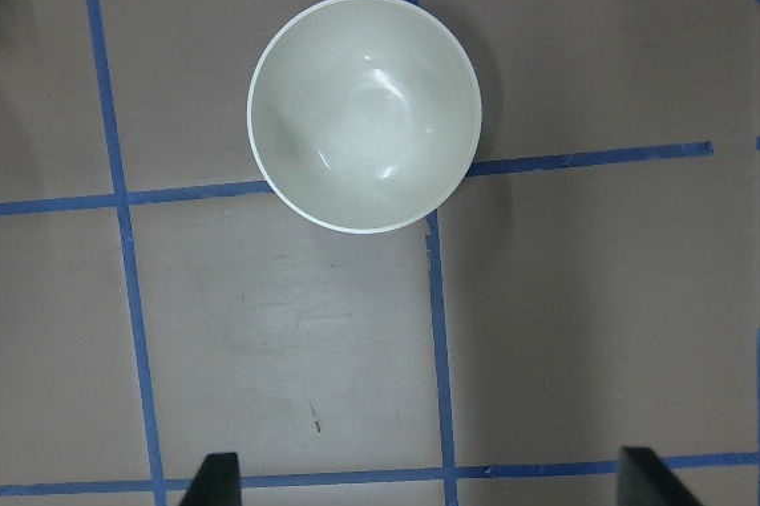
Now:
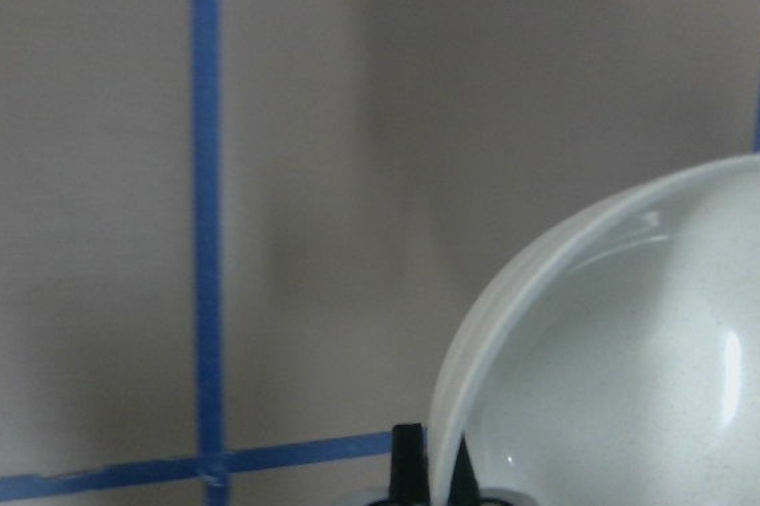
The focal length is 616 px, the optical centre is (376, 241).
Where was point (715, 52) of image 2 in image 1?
out of view
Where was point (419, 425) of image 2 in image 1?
on the gripper
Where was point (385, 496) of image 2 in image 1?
on the gripper
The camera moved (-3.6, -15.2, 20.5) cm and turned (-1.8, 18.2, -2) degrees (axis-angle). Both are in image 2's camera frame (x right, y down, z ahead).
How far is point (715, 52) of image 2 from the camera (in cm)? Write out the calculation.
Same point in image 1: out of view, so can't triangulate
Depth by eye: about 26.8 cm
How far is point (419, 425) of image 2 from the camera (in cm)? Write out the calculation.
Same point in image 1: it moves with the camera, so can't triangulate
Depth by eye: about 15.7 cm
